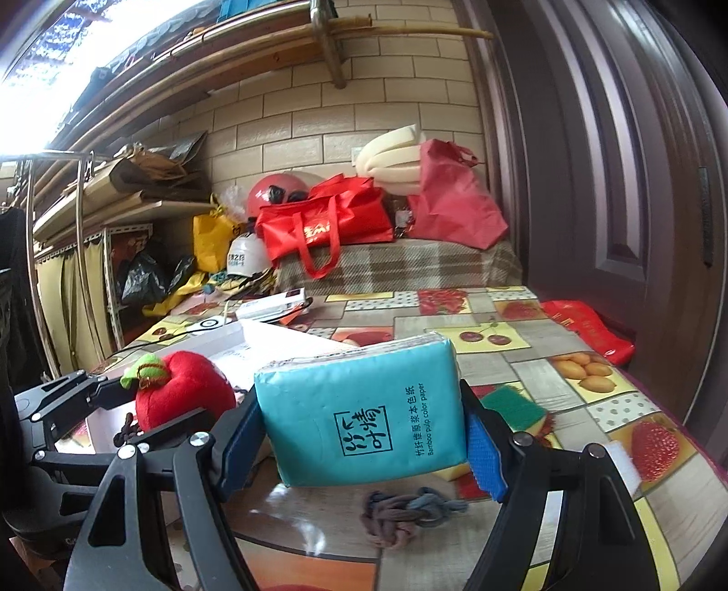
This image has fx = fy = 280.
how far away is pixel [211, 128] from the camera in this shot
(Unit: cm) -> About 99.8cm
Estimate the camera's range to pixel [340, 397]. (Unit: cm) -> About 8.9cm
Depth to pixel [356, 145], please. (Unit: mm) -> About 1000mm
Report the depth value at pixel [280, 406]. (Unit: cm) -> About 9.1cm
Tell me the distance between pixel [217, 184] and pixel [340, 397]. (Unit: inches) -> About 52.2in
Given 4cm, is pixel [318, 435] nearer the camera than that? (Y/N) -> N
